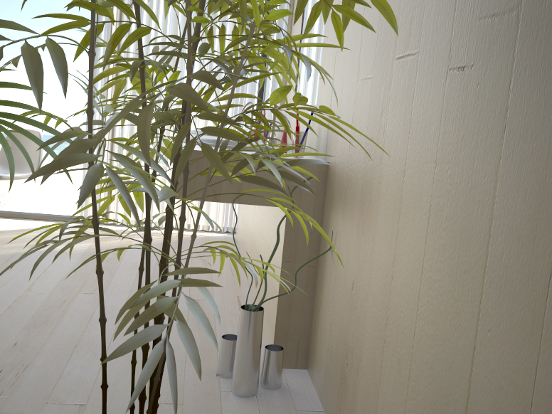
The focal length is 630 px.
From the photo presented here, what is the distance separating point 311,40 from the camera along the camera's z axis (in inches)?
111

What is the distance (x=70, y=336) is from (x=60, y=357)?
0.21 metres

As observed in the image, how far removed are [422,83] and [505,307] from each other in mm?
589

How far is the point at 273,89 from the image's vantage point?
13.0 feet

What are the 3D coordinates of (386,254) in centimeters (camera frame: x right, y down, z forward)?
(27, 11, 150)

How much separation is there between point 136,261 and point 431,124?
109 inches

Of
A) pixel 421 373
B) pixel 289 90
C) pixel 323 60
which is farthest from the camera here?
pixel 323 60

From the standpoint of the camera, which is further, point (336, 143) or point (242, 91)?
point (242, 91)

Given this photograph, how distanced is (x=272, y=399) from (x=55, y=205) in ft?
44.6

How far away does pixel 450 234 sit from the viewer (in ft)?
3.74

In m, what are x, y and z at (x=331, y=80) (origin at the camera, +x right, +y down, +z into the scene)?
(0.21, -0.46, 2.30)

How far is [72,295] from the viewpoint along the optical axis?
2980 millimetres

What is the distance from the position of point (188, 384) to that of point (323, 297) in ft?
1.76

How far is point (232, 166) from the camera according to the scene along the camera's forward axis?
3.95ft

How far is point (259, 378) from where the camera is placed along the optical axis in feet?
7.32

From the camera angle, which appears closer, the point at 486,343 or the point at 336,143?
the point at 486,343

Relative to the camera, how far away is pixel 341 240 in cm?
196

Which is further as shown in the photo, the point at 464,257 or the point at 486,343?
the point at 464,257

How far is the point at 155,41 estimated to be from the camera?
448 centimetres

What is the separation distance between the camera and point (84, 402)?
1.94 meters

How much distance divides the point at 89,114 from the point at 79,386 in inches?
51.7

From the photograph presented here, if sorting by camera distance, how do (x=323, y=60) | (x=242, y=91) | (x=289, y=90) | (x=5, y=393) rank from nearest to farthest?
1. (x=289, y=90)
2. (x=5, y=393)
3. (x=323, y=60)
4. (x=242, y=91)

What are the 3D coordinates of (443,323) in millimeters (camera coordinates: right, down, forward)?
(305, 212, 1143)
